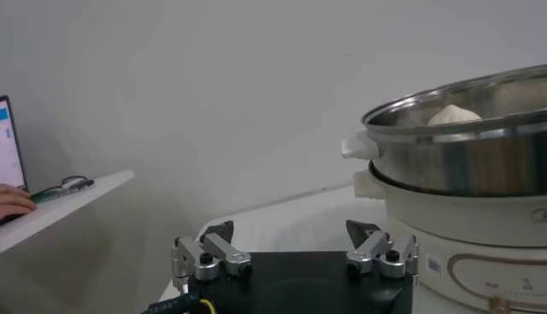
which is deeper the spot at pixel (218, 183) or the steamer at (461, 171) The spot at pixel (218, 183) is farther.
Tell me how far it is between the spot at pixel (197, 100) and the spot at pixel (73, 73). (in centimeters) Estimated: 33.6 cm.
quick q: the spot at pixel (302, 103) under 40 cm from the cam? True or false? false
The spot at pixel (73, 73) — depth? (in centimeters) Its depth is about 73.5 cm.
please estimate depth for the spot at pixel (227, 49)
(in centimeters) Roughly 70.0 cm from the viewpoint.
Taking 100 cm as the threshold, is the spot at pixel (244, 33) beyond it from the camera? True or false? false
